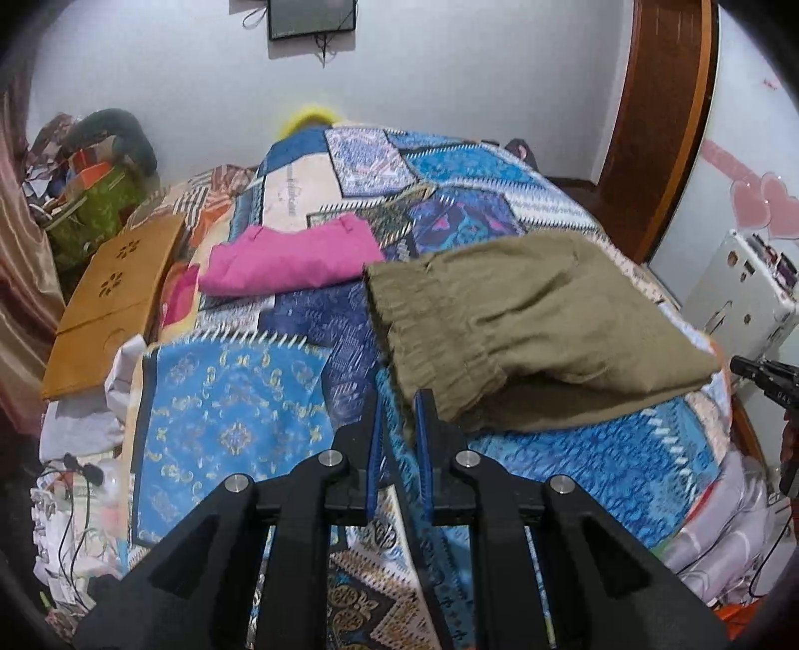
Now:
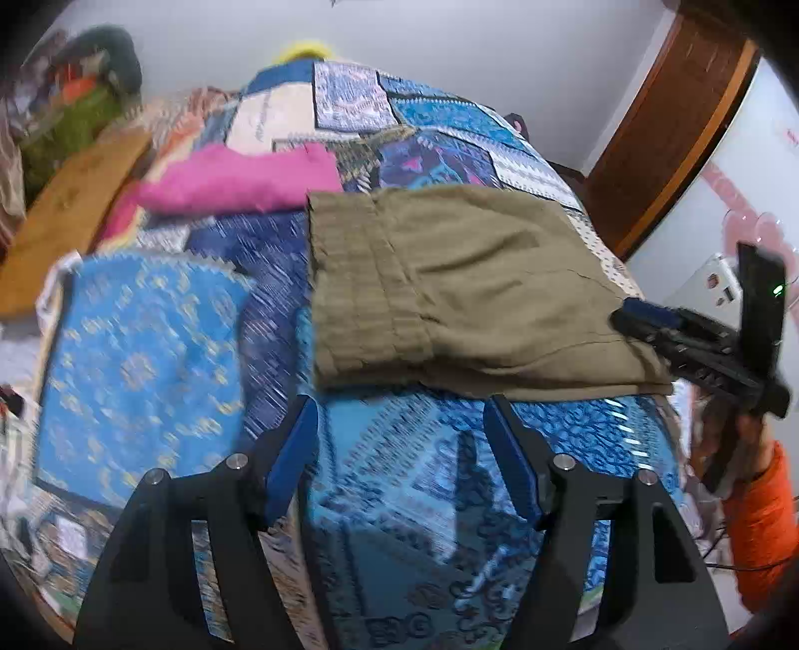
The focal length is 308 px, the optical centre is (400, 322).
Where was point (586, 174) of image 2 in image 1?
[595, 181]
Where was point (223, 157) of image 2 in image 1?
[266, 238]
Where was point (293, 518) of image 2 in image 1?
[401, 533]
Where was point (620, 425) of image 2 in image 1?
[651, 418]
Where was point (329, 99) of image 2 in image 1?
[348, 166]
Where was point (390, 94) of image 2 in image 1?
[402, 150]
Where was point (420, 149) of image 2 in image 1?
[444, 207]
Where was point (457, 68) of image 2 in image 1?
[453, 106]
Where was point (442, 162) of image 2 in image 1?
[465, 215]
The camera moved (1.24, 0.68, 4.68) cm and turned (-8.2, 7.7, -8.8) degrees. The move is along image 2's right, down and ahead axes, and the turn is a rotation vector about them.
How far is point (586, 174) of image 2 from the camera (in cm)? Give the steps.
Same point in image 1: (595, 181)
Lens distortion: too large to triangulate
Depth ≈ 197.2 cm
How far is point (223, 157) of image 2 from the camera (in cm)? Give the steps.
Same point in image 1: (266, 238)
Lens distortion: too large to triangulate
Depth ≈ 32.2 cm
